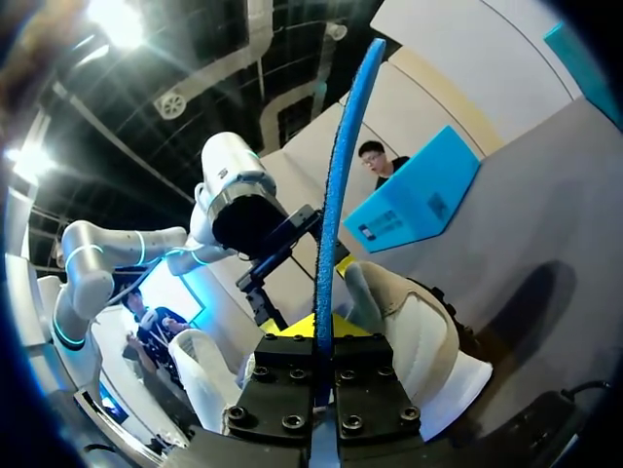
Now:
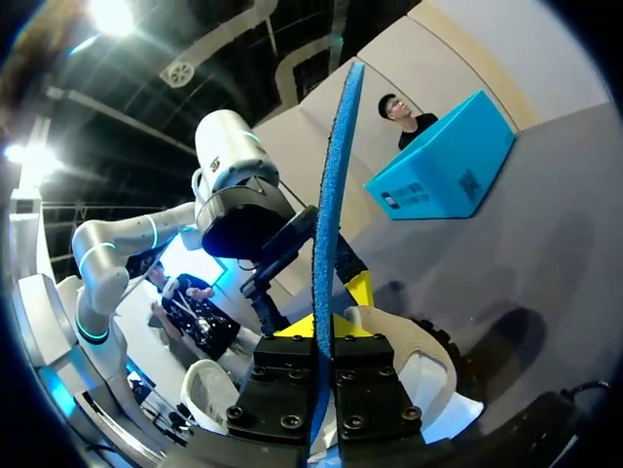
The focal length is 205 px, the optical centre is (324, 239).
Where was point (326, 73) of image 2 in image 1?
[308, 120]
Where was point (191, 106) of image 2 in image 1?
[178, 141]
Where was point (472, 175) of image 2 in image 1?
[440, 197]
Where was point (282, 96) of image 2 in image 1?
[265, 140]
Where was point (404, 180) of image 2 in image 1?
[379, 210]
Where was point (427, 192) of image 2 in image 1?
[400, 218]
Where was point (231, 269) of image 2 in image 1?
[208, 308]
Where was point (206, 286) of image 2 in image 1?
[184, 321]
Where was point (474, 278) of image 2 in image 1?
[448, 276]
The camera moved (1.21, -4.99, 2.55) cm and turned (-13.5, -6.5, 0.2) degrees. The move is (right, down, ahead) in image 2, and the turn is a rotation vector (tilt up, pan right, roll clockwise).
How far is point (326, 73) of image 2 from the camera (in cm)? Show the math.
Same point in image 1: (308, 120)
Lens distortion: too large to triangulate
Depth: about 407.7 cm
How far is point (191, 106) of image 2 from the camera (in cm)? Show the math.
Same point in image 1: (178, 141)
Lens distortion: too large to triangulate
Depth: about 291.7 cm
